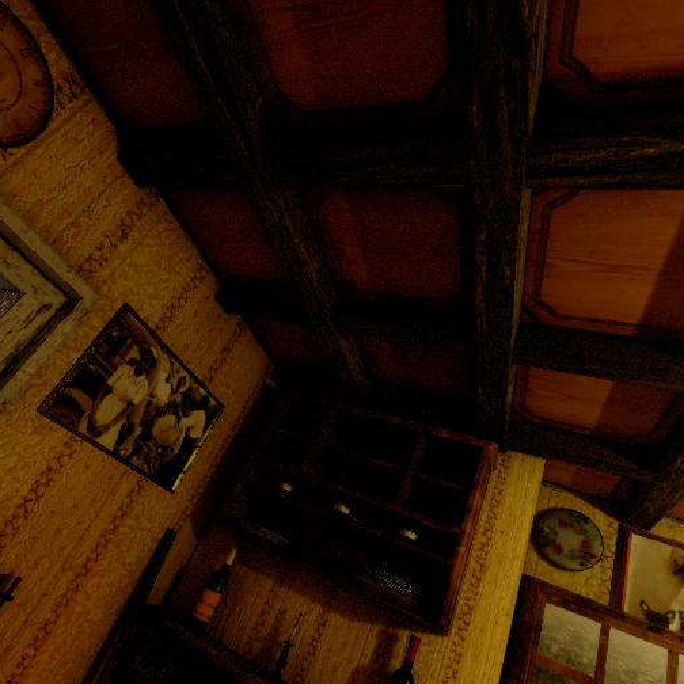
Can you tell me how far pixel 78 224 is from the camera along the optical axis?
1748 mm

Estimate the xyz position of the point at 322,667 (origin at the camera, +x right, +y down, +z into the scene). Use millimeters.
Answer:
(-104, 1672, 2131)

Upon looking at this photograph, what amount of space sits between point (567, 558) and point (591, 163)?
2.44 m

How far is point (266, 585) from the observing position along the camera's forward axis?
8.01 feet

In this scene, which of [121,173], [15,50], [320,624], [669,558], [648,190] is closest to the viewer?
[648,190]

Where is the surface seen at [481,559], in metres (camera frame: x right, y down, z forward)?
(0.73, 1.16, 2.27)

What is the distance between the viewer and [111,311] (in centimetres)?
193

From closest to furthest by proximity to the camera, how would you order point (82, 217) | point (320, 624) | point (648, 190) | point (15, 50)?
point (648, 190)
point (15, 50)
point (82, 217)
point (320, 624)

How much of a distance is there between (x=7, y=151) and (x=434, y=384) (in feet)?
7.17

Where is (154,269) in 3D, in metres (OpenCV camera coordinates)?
(-0.92, -0.35, 2.11)

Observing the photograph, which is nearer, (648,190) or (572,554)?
(648,190)

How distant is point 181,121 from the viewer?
171 centimetres

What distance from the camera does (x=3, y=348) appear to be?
1.55 meters

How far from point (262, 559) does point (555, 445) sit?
5.91 ft

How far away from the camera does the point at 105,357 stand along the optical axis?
193 centimetres

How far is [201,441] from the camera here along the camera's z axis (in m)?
2.57

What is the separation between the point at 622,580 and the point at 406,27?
2947mm

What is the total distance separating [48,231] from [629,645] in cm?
307

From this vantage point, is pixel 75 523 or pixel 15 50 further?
pixel 75 523

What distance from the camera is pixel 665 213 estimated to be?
1.29 metres

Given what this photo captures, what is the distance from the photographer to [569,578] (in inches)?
102

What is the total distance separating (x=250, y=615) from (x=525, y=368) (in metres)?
2.01
